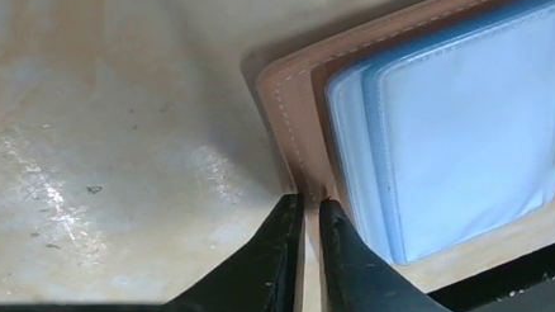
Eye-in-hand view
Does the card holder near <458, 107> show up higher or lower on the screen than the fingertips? Higher.
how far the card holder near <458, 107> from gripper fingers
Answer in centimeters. 4.9 cm.
